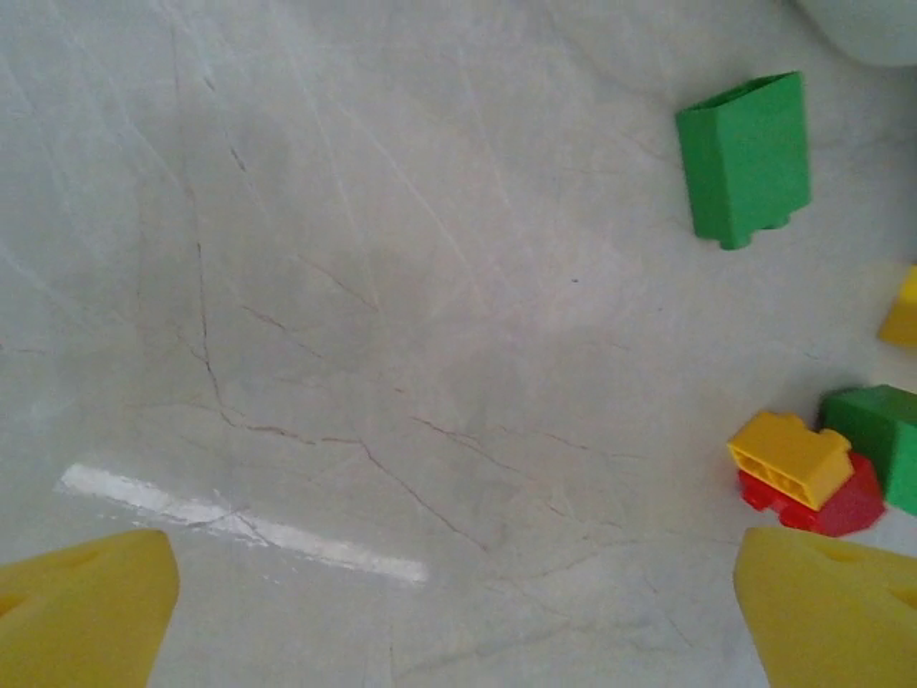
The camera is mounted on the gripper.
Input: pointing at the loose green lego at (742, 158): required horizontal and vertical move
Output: 0.080 meters to the right / 0.051 meters up
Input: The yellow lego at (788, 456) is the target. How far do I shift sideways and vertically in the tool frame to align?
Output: 0.115 meters to the right / 0.045 meters down
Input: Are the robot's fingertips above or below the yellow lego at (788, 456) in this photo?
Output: below
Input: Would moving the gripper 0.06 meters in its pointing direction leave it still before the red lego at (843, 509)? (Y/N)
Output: Y
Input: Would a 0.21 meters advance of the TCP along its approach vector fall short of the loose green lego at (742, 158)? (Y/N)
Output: N
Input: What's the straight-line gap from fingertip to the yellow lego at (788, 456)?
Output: 0.150 meters
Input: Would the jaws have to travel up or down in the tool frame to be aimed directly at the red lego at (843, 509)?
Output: down
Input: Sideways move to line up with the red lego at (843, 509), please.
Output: 0.135 meters to the right
